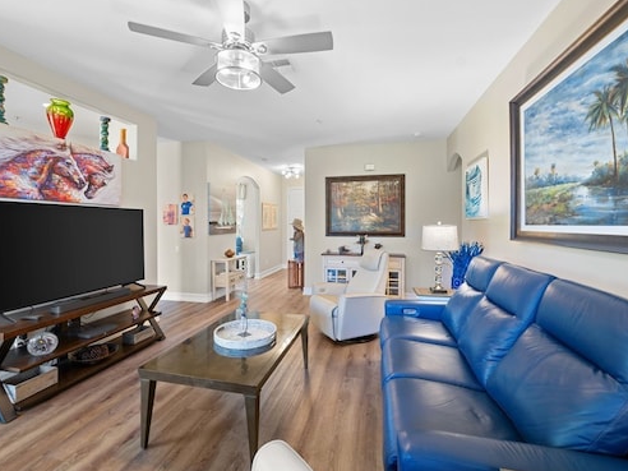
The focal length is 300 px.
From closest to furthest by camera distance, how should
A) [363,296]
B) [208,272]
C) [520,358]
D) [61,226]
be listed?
[520,358] < [61,226] < [363,296] < [208,272]

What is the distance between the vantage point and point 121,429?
2025 millimetres

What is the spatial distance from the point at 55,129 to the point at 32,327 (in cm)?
173

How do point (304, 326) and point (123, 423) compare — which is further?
point (304, 326)

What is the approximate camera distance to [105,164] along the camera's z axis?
3254 mm

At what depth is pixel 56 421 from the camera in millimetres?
2091

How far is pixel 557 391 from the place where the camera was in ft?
3.88

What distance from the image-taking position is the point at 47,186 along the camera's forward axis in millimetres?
2697

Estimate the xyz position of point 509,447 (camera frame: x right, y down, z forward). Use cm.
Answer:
(65, 70, 104)

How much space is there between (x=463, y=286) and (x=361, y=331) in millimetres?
1257

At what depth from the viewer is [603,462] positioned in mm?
962

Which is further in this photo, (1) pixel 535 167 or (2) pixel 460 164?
(2) pixel 460 164

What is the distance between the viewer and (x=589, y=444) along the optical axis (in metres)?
1.03

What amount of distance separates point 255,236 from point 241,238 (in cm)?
48

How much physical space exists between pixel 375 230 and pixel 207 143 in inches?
129

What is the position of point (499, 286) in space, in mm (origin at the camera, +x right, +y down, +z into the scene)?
(1204, 324, 1989)

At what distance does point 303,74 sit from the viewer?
9.01 ft

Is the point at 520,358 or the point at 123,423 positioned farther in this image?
the point at 123,423

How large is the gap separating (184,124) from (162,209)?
1750 mm

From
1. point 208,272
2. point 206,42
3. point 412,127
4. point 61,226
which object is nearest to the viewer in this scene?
point 206,42

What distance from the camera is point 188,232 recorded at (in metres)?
5.10

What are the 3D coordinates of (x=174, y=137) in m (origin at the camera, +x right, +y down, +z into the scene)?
(-2.26, -1.60, 4.80)

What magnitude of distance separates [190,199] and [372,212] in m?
3.14
